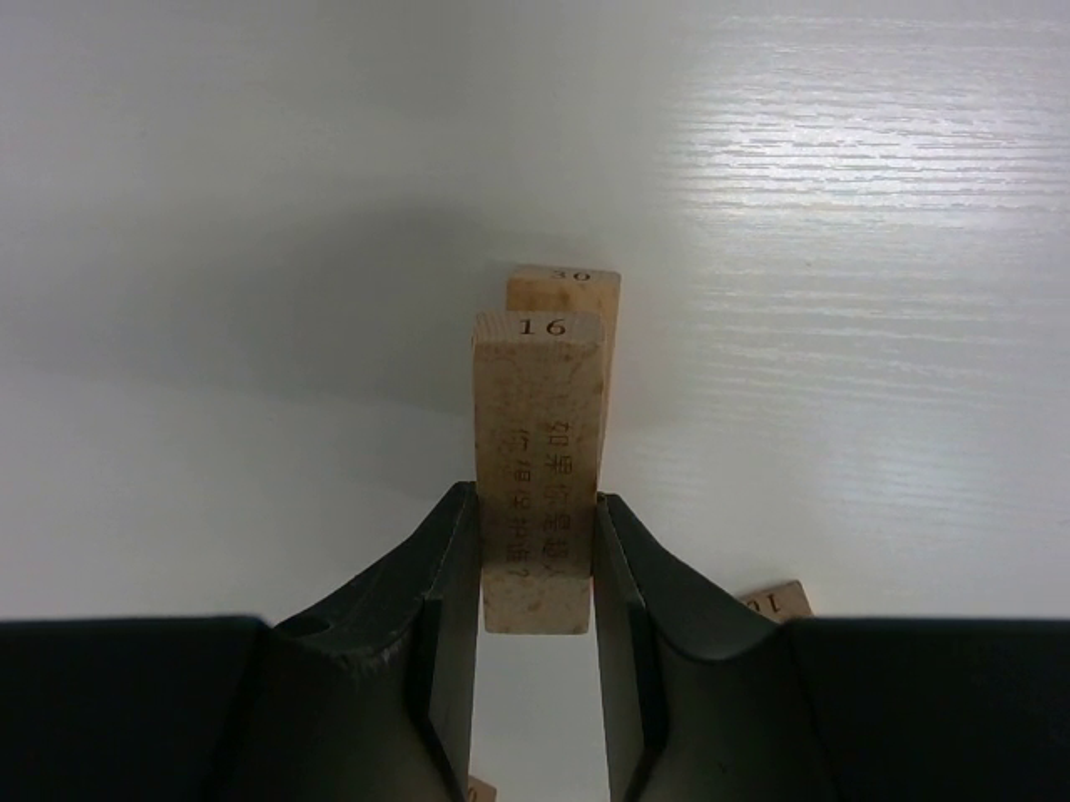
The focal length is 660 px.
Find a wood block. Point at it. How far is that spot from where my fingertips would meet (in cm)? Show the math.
Where the fingertips would meet: pixel (534, 504), depth: about 14.9 cm
Wood block: pixel (540, 363), depth: about 11.5 cm
Ahead = object depth - fingertip depth = 11.5 - 14.9 = -3.4 cm
Right of the fingertips: about 0.2 cm
Down from the fingertips: about -3.0 cm
Distance = sqrt(ahead^2 + right^2 + down^2) = sqrt((-3.4)^2 + 0.2^2 + (-3.0)^2) = 4.5 cm
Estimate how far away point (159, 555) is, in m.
0.198
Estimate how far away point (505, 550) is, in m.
0.136
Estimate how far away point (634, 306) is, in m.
0.154
